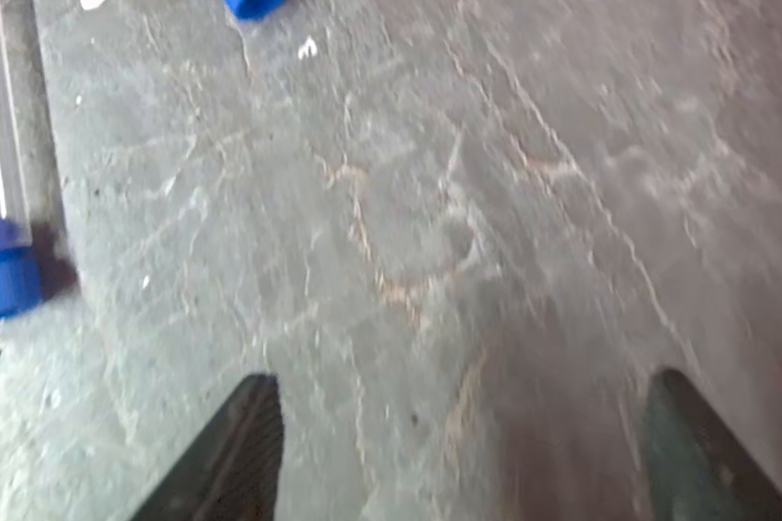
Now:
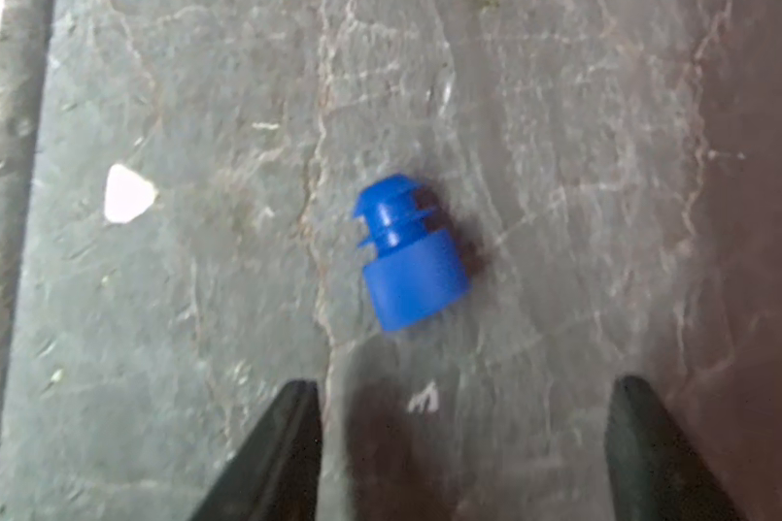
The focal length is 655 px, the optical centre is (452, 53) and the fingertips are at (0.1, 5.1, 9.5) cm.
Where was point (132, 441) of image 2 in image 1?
[135, 121]
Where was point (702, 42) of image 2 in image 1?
out of view
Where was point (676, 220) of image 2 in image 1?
out of view
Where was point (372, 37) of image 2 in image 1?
out of view
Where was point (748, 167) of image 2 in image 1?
out of view
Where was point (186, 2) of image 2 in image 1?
out of view
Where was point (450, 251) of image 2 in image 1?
out of view
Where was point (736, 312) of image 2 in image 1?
out of view
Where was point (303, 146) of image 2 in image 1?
out of view
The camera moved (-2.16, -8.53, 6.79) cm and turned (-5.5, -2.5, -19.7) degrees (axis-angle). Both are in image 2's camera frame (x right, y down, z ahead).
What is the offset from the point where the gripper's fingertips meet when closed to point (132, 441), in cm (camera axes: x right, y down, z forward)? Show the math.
Same point in image 1: (135, 121)
Lens distortion: small
Corrected for the turn = (135, 121) rotated by (5.5, 2.5, 19.7) degrees = (175, -46)
Shift in y = -46 - 441 = -487 px
Pixels from centre = -46 - 53 = -99 px
Depth = (focal length * move down - pixels from centre * move ahead) / shift = (655 * (-8.53) - (-99) * 6.79) / (-487) = (-5587.15 - (-672.21)) / (-487) = -4914.94 / (-487) = 10.1 cm
Right of the camera: about -5.0 cm
Down from the camera: about 5.6 cm
From the fingertips = (right, down, depth) - fingertips = (-5.0, 5.6, 10.1) - (0.1, 5.1, 9.5) = (-5.1, 0.5, 0.6) cm
If I closed now, would that point be between the fingertips? no
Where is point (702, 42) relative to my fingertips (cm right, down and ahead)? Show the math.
Same point in image 1: out of view, so can't triangulate
Depth by eye: about 12.8 cm
Right of the camera = (x - centre x) * depth / focal length = (702 - 452) * 12.8 / 655 = 4.9 cm
Down from the camera = (y - centre y) * depth / focal length = (42 - 53) * 12.8 / 655 = -0.2 cm
From the fingertips = (right, down, depth) - fingertips = (4.9, -0.2, 12.8) - (0.1, 5.1, 9.5) = (4.8, -5.3, 3.3) cm
If I closed now, would that point be between the fingertips? no
